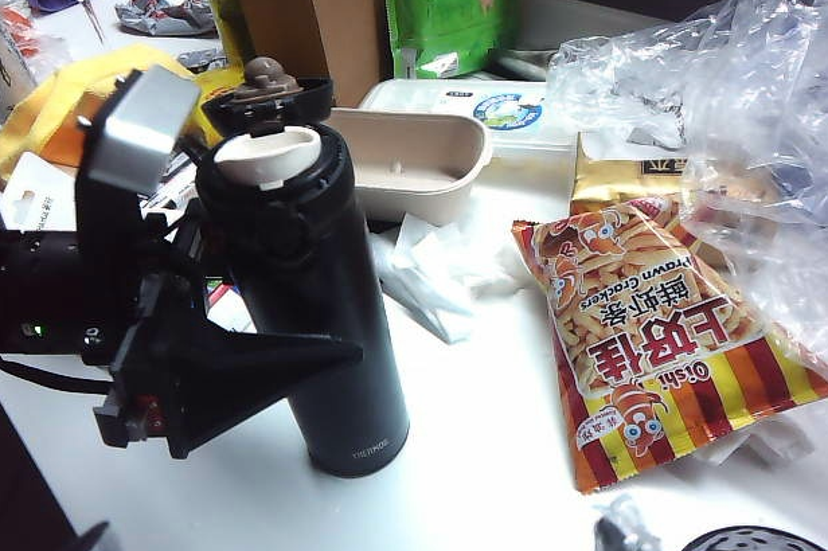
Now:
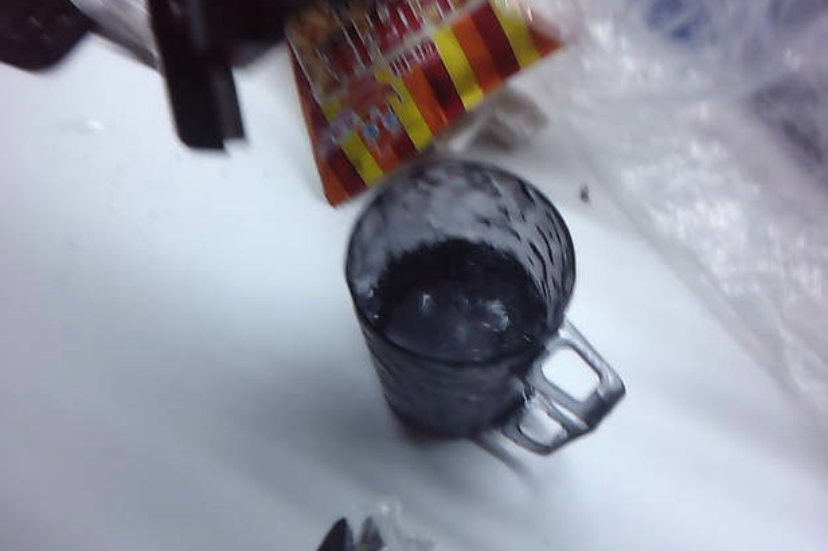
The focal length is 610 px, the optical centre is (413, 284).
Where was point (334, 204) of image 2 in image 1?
[582, 491]
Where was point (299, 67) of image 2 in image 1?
[565, 360]
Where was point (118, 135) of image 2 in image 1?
hidden
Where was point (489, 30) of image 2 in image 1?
[764, 363]
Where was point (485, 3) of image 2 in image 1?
[762, 339]
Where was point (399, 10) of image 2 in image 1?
[674, 332]
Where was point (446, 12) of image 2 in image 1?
[721, 341]
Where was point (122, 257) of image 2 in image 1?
[384, 504]
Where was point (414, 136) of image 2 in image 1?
[675, 444]
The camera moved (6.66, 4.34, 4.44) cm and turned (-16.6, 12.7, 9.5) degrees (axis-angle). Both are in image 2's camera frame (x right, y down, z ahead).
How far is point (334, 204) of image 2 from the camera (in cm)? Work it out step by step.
In image 1: (582, 491)
Lens distortion: small
With the camera's turn undone = (582, 491) rotated by (16.6, -12.7, -9.5) degrees = (453, 286)
Disparity in x = 453 - 334 = 119 px
Pixels from centre = 453 - 413 = 40 px
Depth = (focal length * move right - pixels from centre * move ahead) / disparity = (610 * 6.66 - 40 * 4.44) / 119 = (4062.6 - 177.6) / 119 = 3885 / 119 = 32.6 cm
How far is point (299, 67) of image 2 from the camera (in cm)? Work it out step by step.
In image 1: (565, 360)
Lens distortion: small
With the camera's turn undone = (565, 360) rotated by (16.6, -12.7, -9.5) degrees = (423, 168)
Disparity in x = 423 - 299 = 124 px
Pixels from centre = 423 - 413 = 10 px
Depth = (focal length * move right - pixels from centre * move ahead) / disparity = (610 * 6.66 - 10 * 4.44) / 124 = (4062.6 - 44.4) / 124 = 4018.2 / 124 = 32.4 cm
